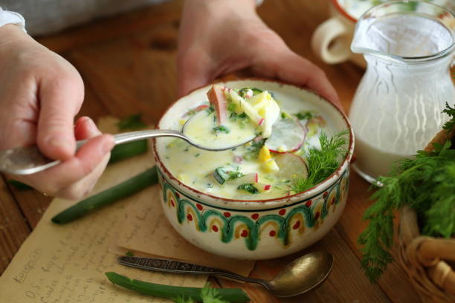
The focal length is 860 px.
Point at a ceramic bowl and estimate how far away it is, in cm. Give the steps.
Pixel: (255, 216)
Edge pixels: (163, 207), (347, 182)
Span in pixels = sqrt((347 - 163)**2 + (207 - 182)**2) = 186 px
Real span ~ 13.4 cm
Distance from the camera = focal length * real span / span in pixels = 860 * 13.4 / 186 = 62.0 cm
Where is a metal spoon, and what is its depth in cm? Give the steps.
Pixel: (276, 286)
Edge pixels: (117, 261), (327, 275)
Span in pixels = sqrt((327 - 117)**2 + (275 - 261)**2) = 210 px
Real span ~ 15.2 cm
Distance from the camera = focal length * real span / span in pixels = 860 * 15.2 / 210 = 62.2 cm
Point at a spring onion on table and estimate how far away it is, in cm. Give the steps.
Pixel: (108, 196)
Edge pixels: (52, 221), (157, 174)
Span in pixels = sqrt((157 - 52)**2 + (221 - 174)**2) = 115 px
Real span ~ 9.4 cm
Distance from the camera = focal length * real span / span in pixels = 860 * 9.4 / 115 = 70.3 cm
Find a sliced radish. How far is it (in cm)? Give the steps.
Pixel: (286, 136)
Edge pixels: (268, 148), (302, 126)
Span in pixels = sqrt((302 - 268)**2 + (148 - 126)**2) = 40 px
Real span ~ 3.2 cm
Distance from the camera = focal length * real span / span in pixels = 860 * 3.2 / 40 = 68.8 cm
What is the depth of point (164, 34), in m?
0.907
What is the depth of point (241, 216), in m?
0.602
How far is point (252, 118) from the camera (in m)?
0.638
